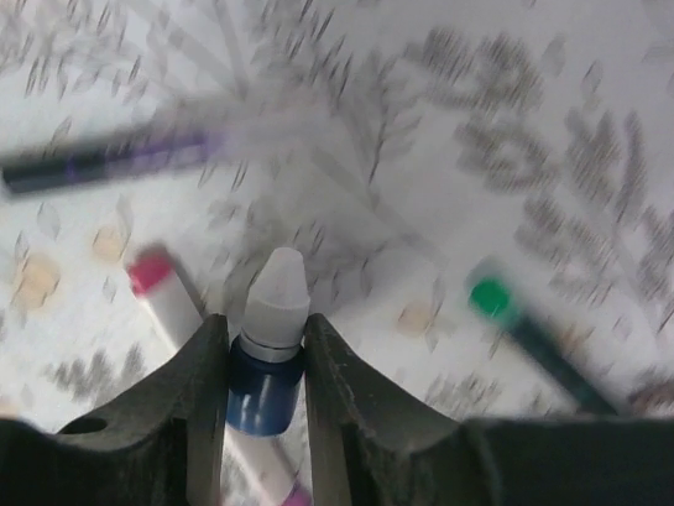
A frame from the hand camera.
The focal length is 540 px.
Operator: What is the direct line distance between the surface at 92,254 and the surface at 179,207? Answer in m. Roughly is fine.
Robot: 0.03
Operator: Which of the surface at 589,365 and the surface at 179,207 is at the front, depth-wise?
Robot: surface at 179,207
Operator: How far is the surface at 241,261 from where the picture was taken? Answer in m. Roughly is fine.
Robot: 0.15
